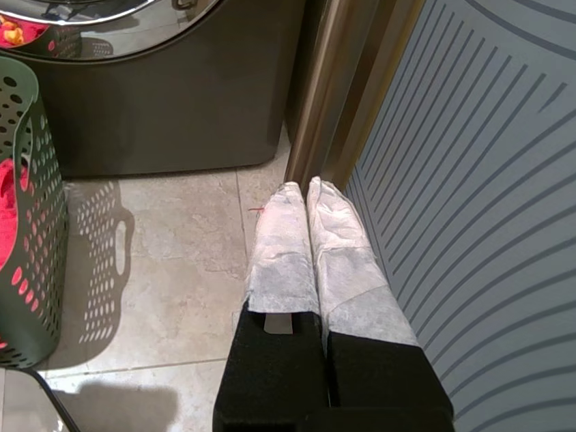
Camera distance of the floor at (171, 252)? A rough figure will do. That's 0.80 metres.
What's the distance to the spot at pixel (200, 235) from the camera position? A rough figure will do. I'd say 0.83 metres.
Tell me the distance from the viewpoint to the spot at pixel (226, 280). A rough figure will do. The spot at pixel (226, 280) sits about 0.79 metres away.
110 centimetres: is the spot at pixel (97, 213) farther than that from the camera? no
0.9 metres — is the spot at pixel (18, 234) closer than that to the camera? yes
